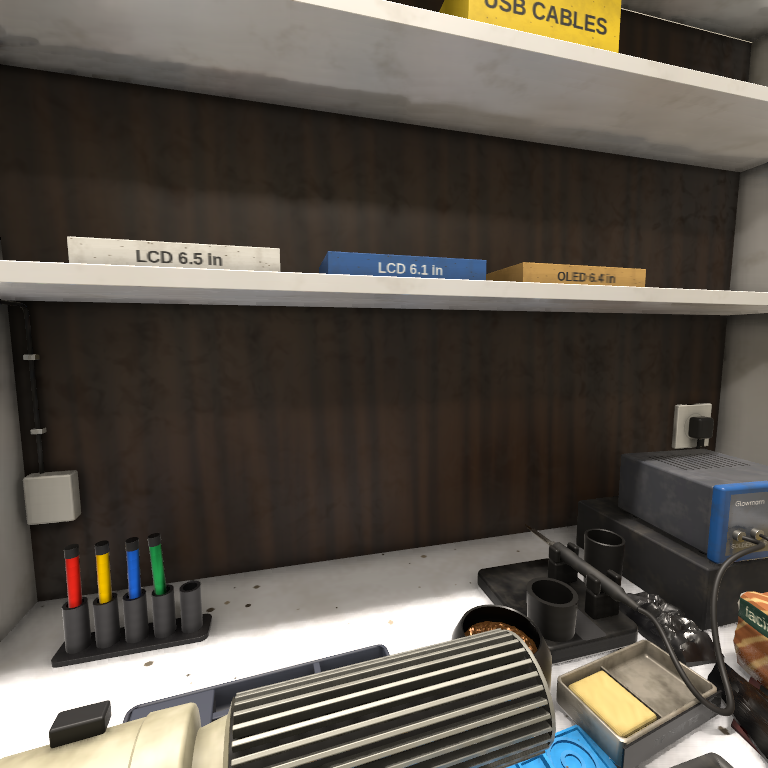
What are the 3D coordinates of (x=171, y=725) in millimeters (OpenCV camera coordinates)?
(-74, 119, 137)

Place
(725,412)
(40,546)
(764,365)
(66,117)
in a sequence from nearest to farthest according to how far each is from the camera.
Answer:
(66,117) < (40,546) < (764,365) < (725,412)

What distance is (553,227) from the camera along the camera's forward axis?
0.64 meters

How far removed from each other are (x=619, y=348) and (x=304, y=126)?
619 mm

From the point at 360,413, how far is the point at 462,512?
24.3 cm

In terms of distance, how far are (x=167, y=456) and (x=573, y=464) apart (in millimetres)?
650

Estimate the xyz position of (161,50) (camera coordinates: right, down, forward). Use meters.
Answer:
(-0.237, -0.356, 0.421)

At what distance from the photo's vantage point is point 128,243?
14.83 inches

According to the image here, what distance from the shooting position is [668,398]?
0.74 meters

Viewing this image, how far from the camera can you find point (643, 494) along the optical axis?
1.799 feet

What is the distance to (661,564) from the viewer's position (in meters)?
0.50

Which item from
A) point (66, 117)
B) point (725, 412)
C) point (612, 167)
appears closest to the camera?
point (66, 117)

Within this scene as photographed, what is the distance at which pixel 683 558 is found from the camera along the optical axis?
0.47 m

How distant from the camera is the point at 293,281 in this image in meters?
0.39

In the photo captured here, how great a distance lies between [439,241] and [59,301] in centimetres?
50.4

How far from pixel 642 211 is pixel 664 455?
16.44 inches

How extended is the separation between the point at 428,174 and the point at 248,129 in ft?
0.82

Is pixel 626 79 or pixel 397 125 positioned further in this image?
pixel 397 125

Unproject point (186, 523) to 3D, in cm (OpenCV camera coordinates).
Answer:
(-27.1, 19.2, 54.2)

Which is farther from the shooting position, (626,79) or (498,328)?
(498,328)

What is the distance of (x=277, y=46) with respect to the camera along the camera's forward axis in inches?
16.35

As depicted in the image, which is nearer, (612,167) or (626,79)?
(626,79)

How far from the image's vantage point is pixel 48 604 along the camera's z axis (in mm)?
501
